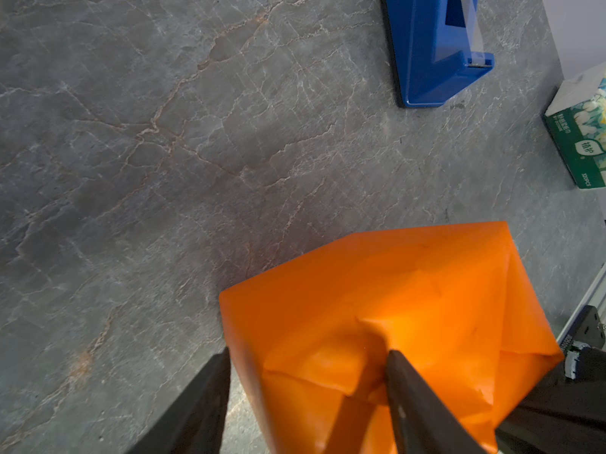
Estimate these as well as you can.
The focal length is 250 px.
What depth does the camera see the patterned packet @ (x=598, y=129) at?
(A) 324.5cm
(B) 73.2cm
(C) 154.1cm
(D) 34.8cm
(D)
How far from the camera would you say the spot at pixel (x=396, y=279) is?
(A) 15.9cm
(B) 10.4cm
(B)
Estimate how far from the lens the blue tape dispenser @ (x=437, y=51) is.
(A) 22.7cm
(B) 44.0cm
(A)
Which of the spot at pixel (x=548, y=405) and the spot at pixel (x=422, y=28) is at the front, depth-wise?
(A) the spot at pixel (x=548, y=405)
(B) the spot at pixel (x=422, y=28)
(A)
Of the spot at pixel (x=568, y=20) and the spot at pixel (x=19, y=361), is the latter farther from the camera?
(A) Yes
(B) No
(B)
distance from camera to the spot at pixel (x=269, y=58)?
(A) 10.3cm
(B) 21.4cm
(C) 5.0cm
(B)
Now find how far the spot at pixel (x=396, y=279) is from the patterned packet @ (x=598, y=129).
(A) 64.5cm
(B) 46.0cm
(B)
